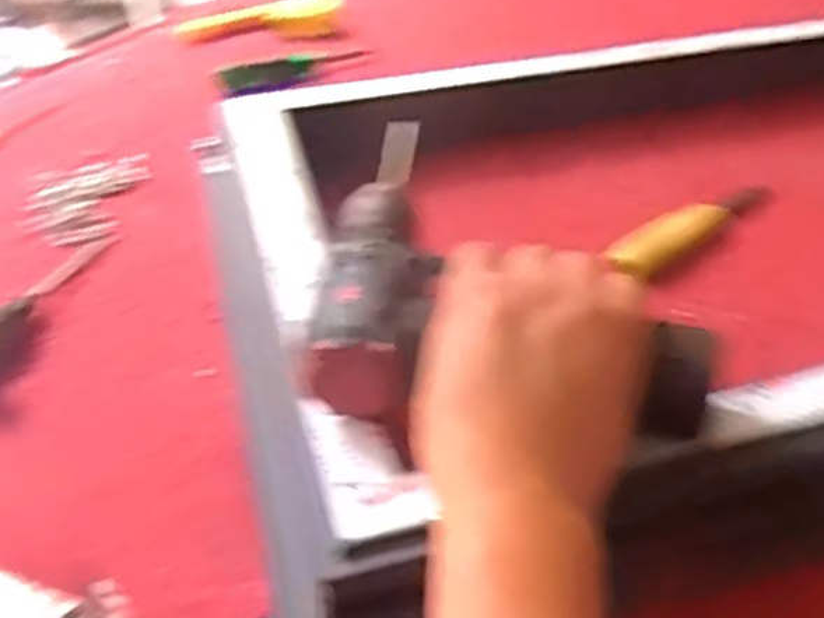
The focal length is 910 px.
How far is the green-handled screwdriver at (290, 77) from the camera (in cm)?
96.2
